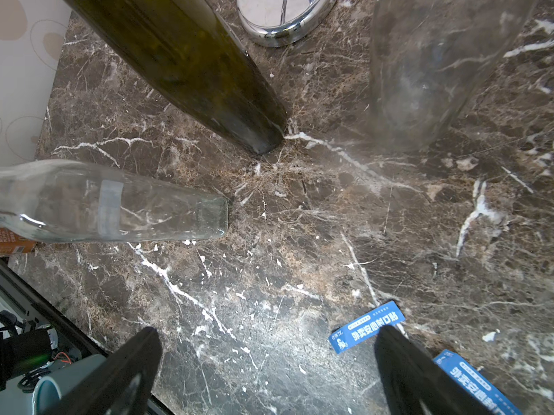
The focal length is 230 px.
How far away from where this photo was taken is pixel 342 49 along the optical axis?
0.284m

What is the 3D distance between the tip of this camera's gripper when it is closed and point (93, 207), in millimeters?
155

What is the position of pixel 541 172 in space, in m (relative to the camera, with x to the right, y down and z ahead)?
(0.230, -0.029, 0.212)

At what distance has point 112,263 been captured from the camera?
395 mm

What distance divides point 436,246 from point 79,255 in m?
0.569

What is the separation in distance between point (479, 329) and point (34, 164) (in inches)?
14.74

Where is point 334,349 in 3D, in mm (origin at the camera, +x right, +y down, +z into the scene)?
(62, 143, 256)

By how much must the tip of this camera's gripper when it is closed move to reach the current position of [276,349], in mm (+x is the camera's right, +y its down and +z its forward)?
(2, 108, 184)

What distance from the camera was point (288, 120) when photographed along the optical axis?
30.1 cm

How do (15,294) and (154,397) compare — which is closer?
(154,397)

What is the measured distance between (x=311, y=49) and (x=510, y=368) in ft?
1.194

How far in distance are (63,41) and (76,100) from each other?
0.700 feet

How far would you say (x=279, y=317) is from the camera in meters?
0.282

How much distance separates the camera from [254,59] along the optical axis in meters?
0.327

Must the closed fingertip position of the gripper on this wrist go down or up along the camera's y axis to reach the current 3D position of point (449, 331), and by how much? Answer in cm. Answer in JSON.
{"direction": "down", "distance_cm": 5.8}

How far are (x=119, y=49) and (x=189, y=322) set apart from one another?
0.310m

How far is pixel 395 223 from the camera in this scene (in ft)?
0.813

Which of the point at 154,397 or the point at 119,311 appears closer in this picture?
the point at 154,397

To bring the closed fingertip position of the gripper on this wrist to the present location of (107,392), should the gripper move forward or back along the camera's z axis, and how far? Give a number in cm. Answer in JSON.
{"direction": "back", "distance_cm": 3.1}

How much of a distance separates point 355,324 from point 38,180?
0.293 metres

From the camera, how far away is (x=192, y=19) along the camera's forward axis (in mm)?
142

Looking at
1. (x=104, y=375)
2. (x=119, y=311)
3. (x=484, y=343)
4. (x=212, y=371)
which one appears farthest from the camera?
(x=119, y=311)

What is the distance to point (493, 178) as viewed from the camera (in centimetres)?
22.3

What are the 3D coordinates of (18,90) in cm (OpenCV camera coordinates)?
(-59.9, -25.2, 51.1)

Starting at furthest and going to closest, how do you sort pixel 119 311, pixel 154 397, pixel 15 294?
pixel 15 294, pixel 119 311, pixel 154 397

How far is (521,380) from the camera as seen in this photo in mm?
205

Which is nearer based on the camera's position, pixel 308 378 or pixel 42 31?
pixel 308 378
